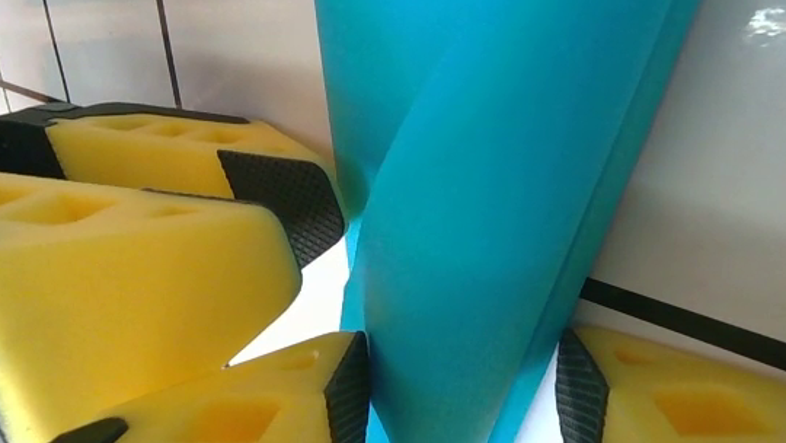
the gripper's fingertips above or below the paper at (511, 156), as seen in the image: Below.
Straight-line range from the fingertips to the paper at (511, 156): 0.042 m.
